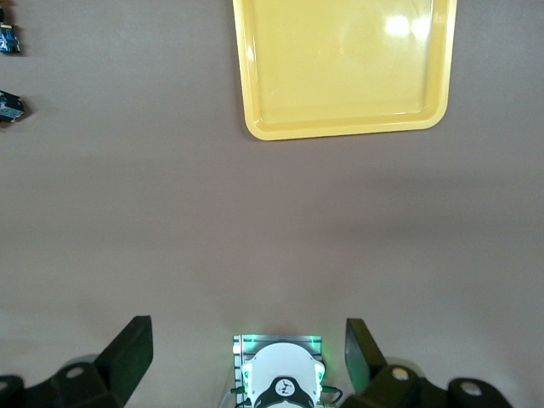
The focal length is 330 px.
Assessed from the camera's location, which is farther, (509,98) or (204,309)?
(204,309)

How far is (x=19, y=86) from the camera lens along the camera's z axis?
55.3 centimetres

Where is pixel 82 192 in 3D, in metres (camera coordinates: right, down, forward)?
(-0.360, -0.024, 0.614)

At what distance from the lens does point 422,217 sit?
0.624m

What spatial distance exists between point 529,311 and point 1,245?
3.590 feet

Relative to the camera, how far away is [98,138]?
0.582 m

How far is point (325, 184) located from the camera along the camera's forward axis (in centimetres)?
60.5

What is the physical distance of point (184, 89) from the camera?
0.555 metres

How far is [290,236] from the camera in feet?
2.098

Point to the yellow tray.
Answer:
[340, 68]

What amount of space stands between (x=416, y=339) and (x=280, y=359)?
11.91 inches

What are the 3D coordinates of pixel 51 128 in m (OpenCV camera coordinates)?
(-0.394, -0.135, 0.576)

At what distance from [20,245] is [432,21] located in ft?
2.799

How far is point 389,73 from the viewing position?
54.4cm

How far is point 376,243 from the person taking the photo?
0.642 m

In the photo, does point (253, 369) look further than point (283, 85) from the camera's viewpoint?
Yes

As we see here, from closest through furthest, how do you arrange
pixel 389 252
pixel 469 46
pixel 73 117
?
1. pixel 469 46
2. pixel 73 117
3. pixel 389 252

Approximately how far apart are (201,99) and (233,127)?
0.237ft
